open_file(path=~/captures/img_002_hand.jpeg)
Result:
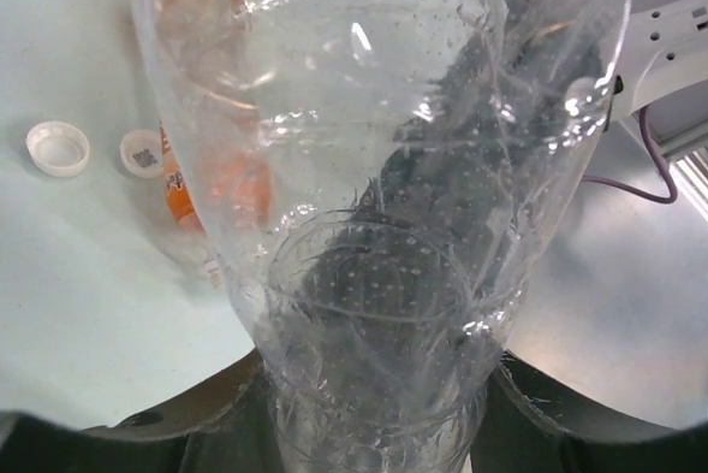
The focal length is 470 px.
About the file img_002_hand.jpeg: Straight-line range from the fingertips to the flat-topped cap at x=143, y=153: 25 cm.
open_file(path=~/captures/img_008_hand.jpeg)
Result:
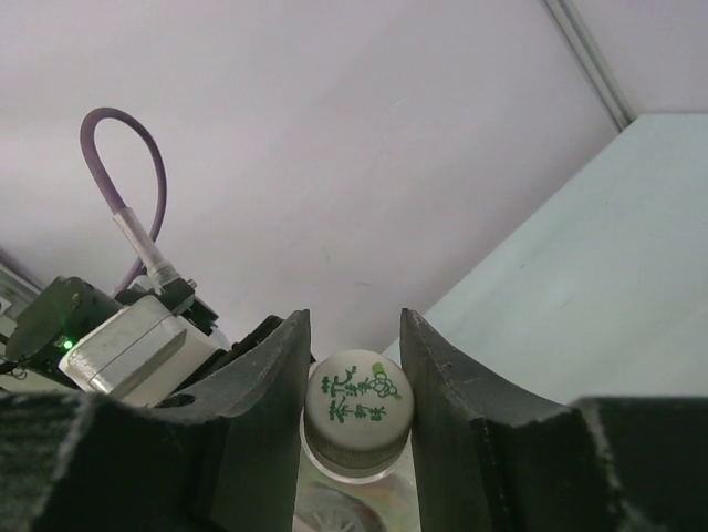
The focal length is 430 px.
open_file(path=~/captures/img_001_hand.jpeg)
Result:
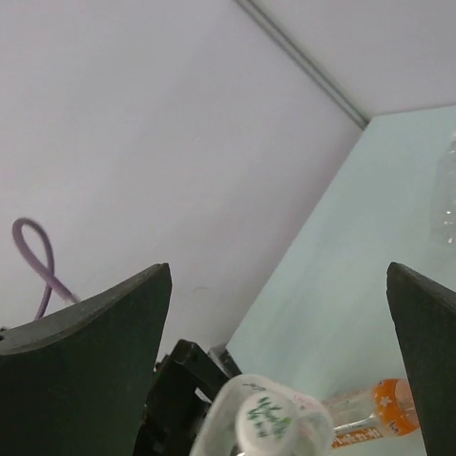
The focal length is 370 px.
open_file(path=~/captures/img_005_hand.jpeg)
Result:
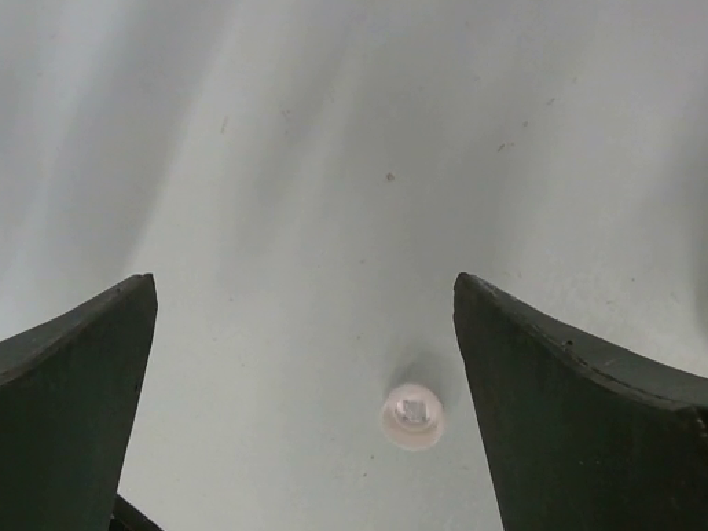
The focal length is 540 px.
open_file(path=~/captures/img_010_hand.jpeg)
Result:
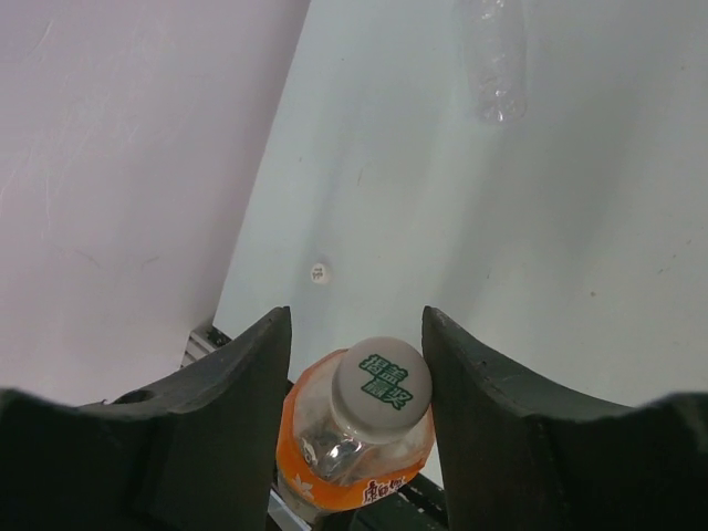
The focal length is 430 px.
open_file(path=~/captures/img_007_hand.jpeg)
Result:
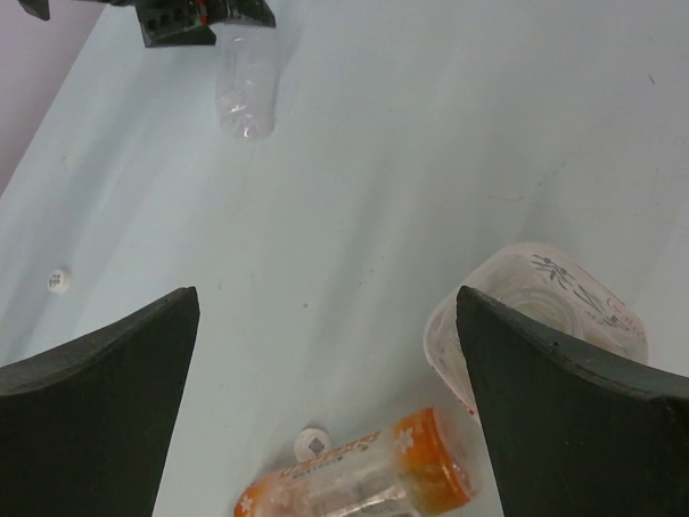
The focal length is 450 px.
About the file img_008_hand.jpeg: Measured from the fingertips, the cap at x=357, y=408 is 5 cm away.
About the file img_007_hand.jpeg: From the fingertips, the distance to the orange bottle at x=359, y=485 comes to 21 cm.
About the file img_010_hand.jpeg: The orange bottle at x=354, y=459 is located 5 cm from the end effector's fingertips.
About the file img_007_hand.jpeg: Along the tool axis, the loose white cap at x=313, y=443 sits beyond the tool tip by 3 cm.
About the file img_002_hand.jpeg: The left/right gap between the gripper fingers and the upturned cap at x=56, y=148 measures 20 cm left.
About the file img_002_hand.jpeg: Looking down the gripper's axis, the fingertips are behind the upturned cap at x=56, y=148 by 16 cm.
